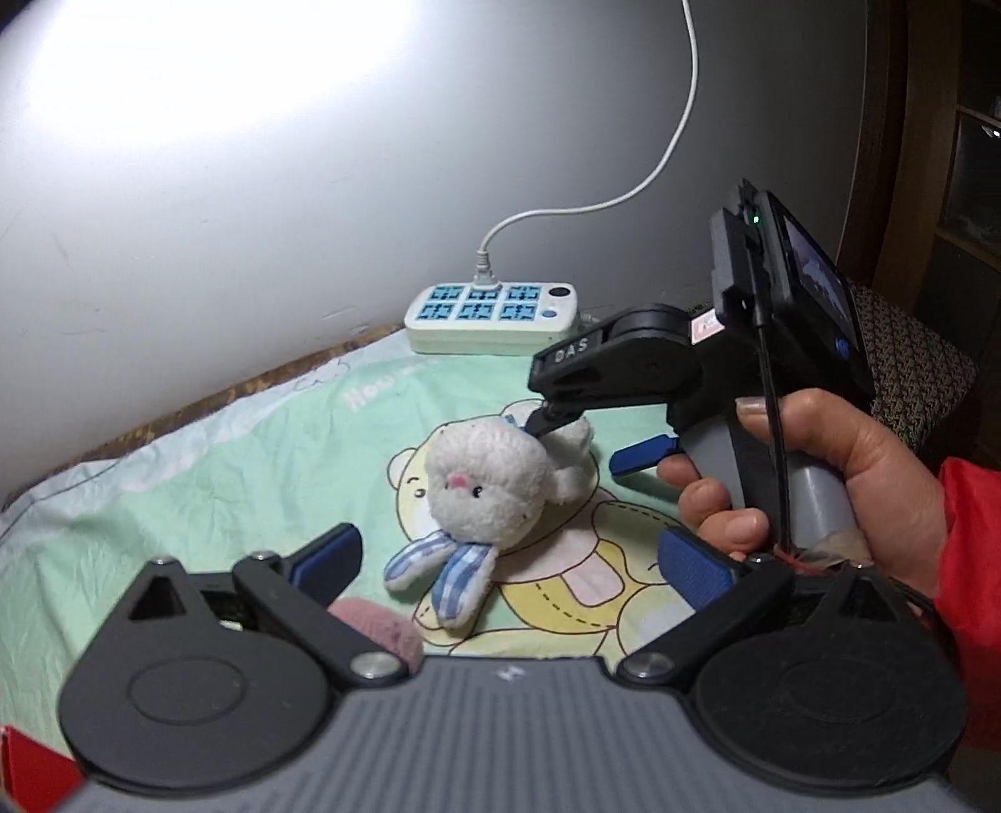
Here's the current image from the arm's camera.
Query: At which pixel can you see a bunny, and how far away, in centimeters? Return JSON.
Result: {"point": [493, 481], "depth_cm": 24.8}
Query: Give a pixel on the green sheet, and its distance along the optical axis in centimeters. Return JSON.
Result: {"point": [207, 494], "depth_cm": 32.2}
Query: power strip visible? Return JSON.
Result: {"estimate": true}
